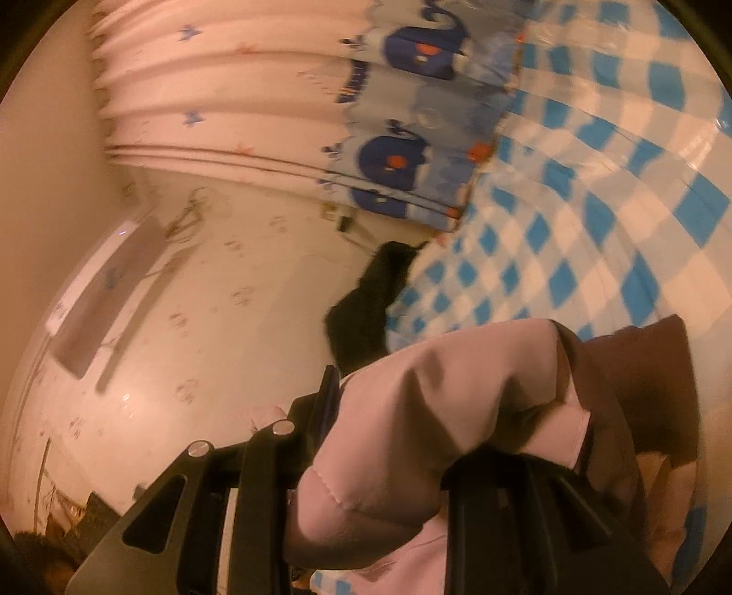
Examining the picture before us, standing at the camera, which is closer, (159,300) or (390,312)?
(390,312)

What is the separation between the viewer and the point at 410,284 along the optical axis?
0.848 m

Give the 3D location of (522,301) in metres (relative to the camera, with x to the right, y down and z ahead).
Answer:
(0.261, -0.010, 0.425)

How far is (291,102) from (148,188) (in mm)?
1434

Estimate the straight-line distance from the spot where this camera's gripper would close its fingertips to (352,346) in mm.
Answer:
926

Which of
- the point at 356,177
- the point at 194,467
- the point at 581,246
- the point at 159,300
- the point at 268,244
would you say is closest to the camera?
the point at 194,467

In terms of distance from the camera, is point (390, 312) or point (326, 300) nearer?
point (390, 312)

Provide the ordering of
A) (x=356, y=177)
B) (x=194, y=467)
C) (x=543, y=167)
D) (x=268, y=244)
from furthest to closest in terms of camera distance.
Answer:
(x=268, y=244)
(x=356, y=177)
(x=543, y=167)
(x=194, y=467)

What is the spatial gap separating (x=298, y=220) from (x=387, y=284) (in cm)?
67.9

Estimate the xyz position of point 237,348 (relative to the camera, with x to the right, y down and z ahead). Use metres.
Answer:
(-0.570, 0.181, 1.131)

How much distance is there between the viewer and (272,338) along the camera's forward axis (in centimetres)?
118.6

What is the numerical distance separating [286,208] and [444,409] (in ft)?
4.672

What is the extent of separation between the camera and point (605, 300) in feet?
0.734

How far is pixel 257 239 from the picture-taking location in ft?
4.826

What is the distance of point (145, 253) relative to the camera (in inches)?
45.16

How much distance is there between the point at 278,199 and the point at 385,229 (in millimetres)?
566

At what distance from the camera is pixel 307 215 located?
4.338 ft

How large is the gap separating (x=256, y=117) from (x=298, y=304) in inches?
33.33

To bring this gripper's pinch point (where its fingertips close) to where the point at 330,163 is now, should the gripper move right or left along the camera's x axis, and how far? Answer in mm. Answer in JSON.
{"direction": "left", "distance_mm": 132}

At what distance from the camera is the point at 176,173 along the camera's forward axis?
4.209ft

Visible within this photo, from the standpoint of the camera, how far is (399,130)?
76.4cm

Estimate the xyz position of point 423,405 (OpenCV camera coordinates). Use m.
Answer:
(0.016, 0.027, 0.075)

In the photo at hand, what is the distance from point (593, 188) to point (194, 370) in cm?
136.2

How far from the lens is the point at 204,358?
107.3 cm

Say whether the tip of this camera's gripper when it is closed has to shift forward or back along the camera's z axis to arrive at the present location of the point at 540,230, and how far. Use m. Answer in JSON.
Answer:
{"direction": "forward", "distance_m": 0.261}

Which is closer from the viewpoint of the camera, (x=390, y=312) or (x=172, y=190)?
(x=390, y=312)

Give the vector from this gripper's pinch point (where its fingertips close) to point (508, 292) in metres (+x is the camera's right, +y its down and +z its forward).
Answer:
(0.265, -0.065, 0.355)
